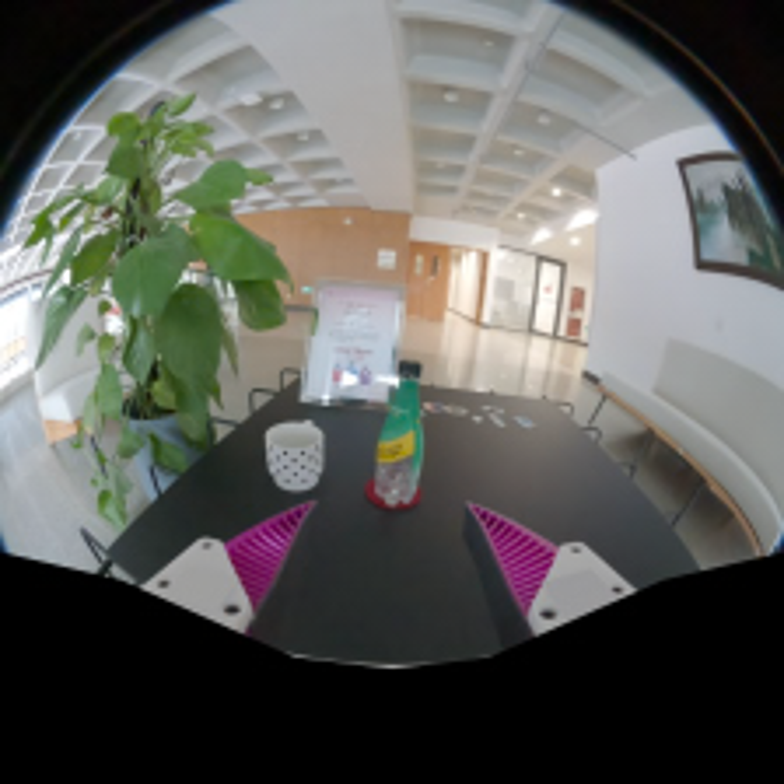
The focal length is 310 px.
the large potted plant is the destination; in depth from the camera, the sign goes closer
In the image, the sign is, relative to the large potted plant, on the right.
